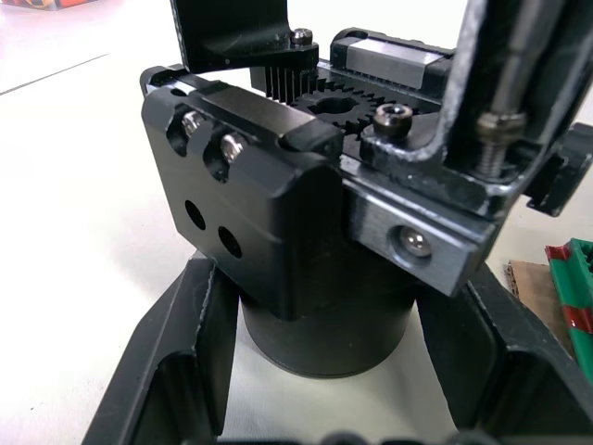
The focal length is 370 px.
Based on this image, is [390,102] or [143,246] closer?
[390,102]

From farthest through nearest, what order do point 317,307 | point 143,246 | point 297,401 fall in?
point 143,246, point 297,401, point 317,307

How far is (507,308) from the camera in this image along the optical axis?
0.209 ft

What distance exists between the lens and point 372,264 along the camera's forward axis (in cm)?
6.4

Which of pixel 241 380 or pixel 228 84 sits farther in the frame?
pixel 241 380

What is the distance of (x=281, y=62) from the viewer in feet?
0.256

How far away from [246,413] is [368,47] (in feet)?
0.282

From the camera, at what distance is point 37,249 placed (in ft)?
0.403

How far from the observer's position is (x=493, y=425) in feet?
0.214

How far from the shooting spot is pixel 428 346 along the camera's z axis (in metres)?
0.081

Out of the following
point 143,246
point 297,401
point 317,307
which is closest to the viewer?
point 317,307

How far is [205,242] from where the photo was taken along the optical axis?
69 mm

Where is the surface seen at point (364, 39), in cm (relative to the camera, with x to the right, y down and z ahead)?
(1.5, -3.9, 7.8)

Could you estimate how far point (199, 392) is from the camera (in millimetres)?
62

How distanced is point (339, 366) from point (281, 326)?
0.021 metres

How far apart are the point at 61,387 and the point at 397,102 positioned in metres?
0.103

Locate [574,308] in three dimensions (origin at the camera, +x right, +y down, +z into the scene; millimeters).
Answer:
(73, 23, 94)

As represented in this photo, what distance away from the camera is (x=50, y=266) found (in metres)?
0.117

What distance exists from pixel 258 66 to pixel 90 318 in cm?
8.3

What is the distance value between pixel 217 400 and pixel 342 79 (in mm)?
69

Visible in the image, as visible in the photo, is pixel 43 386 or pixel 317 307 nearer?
pixel 317 307

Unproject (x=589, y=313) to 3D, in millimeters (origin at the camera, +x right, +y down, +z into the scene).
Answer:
(75, 24, 92)

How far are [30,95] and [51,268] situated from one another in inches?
6.27
